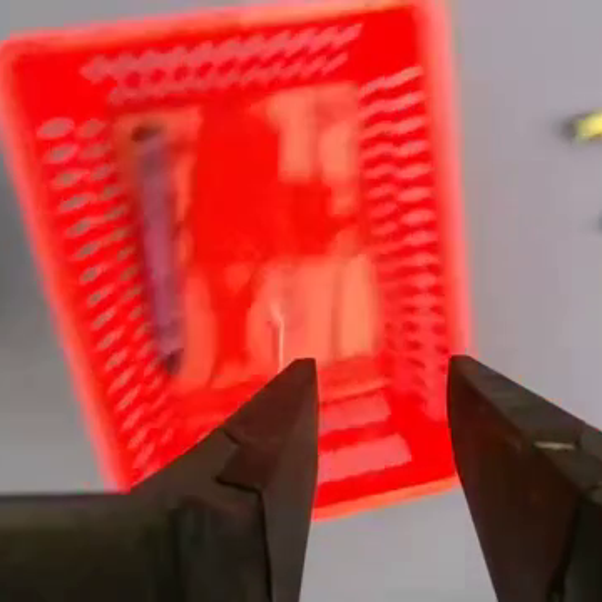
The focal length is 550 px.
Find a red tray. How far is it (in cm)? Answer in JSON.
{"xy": [382, 101], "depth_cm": 17.5}
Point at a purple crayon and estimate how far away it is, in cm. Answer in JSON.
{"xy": [156, 236], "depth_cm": 19.4}
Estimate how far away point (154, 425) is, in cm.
19.1
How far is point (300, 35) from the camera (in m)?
0.148
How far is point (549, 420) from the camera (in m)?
0.077
